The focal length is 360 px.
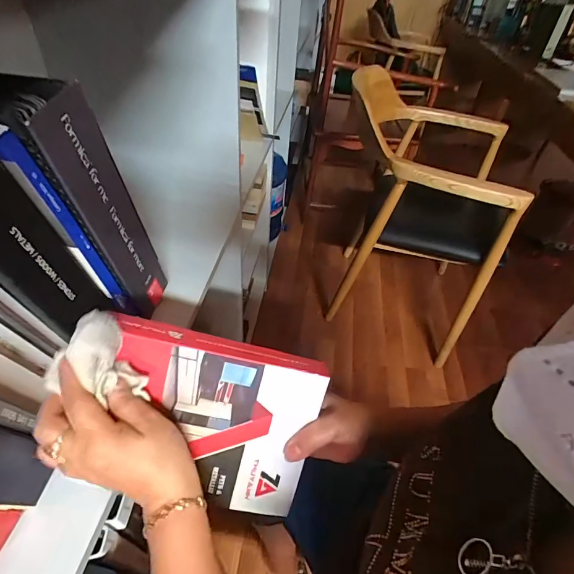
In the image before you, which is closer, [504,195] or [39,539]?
[39,539]

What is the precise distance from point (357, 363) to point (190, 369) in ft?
3.330

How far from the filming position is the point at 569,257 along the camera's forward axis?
163.7 cm

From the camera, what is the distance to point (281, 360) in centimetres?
34.7

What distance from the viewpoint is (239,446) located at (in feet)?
1.156

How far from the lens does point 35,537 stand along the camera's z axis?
35.9 centimetres

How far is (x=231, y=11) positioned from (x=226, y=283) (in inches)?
21.75

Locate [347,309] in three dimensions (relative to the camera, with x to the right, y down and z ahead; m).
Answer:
(0.226, 0.084, 1.358)

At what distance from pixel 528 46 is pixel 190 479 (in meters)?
2.017

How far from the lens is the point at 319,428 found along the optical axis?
13.69 inches

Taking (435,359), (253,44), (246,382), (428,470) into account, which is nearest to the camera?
(428,470)

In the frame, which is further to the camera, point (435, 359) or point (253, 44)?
point (435, 359)

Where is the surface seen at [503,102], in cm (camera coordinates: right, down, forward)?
(139.1, -118.5, 232.9)

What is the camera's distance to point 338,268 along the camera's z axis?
63.98 inches

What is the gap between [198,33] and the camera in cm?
52.9

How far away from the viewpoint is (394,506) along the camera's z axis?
281mm

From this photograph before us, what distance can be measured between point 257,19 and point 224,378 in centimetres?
91.0

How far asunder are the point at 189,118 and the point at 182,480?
582mm

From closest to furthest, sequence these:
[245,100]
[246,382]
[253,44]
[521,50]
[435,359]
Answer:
1. [246,382]
2. [245,100]
3. [253,44]
4. [435,359]
5. [521,50]

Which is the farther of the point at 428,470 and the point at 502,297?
the point at 502,297

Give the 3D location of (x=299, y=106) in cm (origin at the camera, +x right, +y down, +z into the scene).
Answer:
(6.9, -102.8, 206.8)

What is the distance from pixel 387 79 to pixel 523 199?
547 mm

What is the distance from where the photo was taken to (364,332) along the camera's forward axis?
131.1cm
